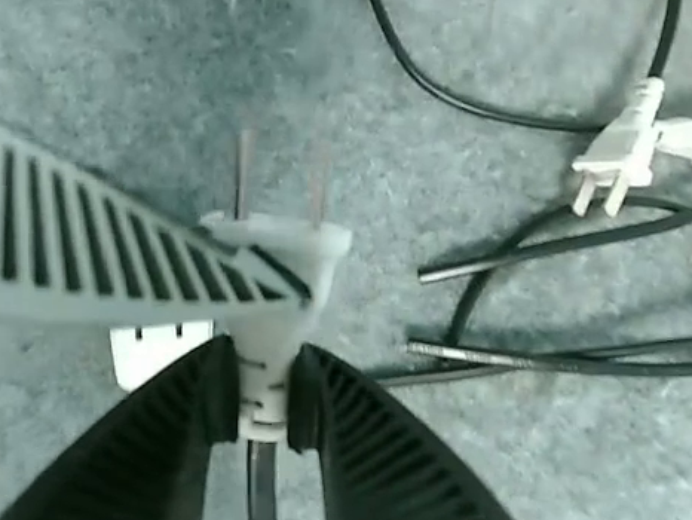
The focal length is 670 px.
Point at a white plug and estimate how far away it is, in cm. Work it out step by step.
Pixel: (617, 159)
Endpoints: (602, 132), (650, 174)
Span in the image = √((650 - 602)² + (174 - 132)²) = 64 px
Actual span ≈ 2.2 cm
Depth = focal length · actual span / span in the image = 670 · 2.2 / 64 = 23.0 cm
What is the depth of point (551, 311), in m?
0.236
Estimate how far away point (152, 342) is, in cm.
19.9
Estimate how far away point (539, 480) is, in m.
0.230
